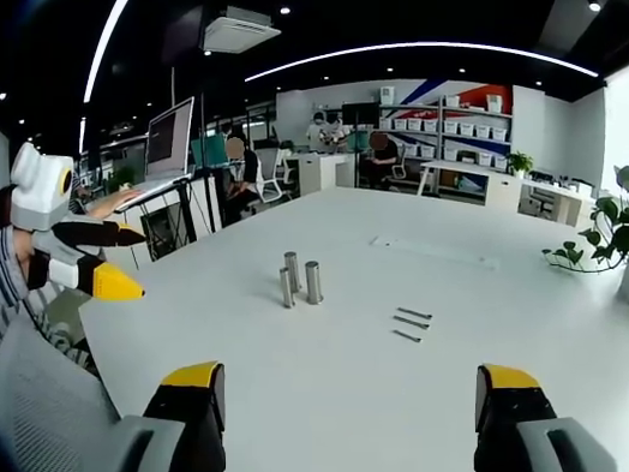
The spot at pixel (294, 157) has a depth from the camera of 3.85 m.
Measured from the camera, the spot at pixel (210, 254) is 0.58 m away.
The distance from the camera to the spot at pixel (229, 211) is 2.46 m.
